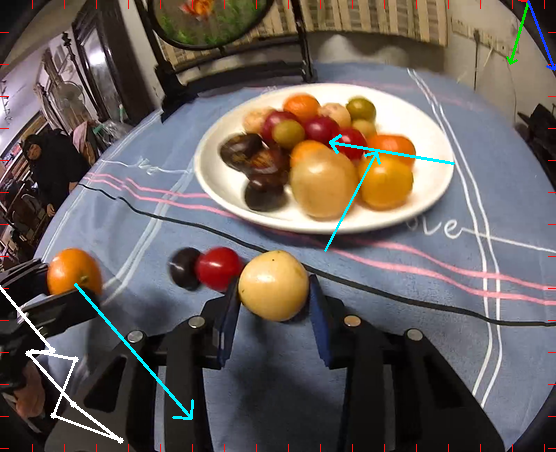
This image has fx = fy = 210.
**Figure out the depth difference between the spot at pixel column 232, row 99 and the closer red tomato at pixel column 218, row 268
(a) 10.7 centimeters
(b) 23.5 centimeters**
b

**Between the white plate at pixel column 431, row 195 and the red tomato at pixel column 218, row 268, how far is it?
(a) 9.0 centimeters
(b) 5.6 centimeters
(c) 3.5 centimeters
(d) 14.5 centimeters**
d

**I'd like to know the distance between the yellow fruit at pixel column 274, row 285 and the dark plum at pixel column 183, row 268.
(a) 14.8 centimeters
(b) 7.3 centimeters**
b

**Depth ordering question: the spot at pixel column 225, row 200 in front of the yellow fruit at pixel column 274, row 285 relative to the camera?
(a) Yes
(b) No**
b

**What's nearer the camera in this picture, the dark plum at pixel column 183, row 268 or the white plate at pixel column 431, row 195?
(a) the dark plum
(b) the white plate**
b

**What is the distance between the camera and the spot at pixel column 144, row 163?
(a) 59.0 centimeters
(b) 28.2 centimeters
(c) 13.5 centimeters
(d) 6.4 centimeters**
b

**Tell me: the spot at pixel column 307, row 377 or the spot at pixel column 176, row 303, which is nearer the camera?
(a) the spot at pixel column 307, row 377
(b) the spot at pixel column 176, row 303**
a

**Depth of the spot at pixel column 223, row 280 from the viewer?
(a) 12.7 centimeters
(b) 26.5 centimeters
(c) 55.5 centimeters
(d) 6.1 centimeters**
a

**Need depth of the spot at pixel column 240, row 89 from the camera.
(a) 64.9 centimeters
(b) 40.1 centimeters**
b

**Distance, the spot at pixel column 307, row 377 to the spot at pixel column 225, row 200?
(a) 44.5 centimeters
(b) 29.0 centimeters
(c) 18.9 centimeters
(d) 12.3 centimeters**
d

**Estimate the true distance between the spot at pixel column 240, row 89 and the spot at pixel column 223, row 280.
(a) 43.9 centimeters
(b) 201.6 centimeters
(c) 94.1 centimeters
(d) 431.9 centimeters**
a

